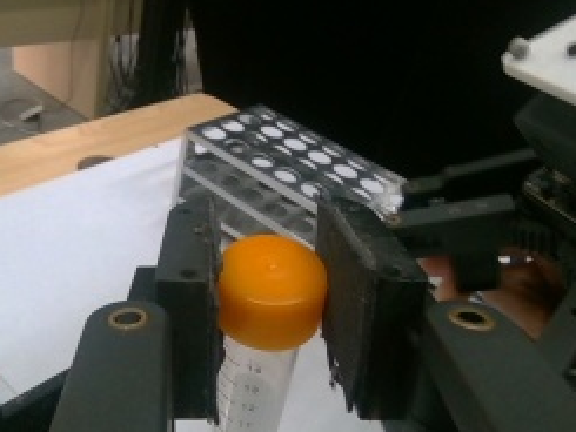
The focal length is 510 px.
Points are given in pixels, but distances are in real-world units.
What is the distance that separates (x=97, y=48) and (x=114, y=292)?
5.329 ft

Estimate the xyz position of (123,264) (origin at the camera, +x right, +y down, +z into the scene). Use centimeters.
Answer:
(-11.7, 3.4, 34.9)

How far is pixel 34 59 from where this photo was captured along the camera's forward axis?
1.963 m

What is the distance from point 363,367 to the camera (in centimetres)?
8.1

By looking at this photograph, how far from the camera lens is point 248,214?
39.2cm

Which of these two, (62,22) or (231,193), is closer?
(231,193)

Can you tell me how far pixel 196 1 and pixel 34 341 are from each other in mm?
1410

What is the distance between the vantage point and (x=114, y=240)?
36.6 cm

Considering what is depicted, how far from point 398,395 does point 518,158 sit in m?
0.168

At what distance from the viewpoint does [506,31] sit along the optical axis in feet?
3.411

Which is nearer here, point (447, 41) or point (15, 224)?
point (15, 224)

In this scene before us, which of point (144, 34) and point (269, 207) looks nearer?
point (269, 207)

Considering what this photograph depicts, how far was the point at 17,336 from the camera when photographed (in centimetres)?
27.2

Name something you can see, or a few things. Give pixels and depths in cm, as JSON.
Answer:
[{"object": "orange cap", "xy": [273, 292], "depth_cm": 8.6}, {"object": "tube", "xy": [250, 421], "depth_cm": 10.5}]

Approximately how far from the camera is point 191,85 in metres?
1.815

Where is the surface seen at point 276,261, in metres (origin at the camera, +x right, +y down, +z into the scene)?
(-0.002, 0.008, 0.091)

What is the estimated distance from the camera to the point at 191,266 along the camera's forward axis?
7.8 cm
